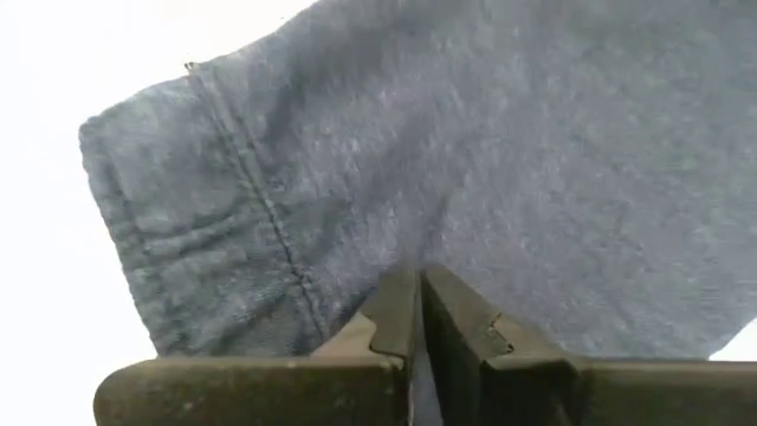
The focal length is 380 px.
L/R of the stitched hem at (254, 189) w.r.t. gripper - Left
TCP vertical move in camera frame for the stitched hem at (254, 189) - Up
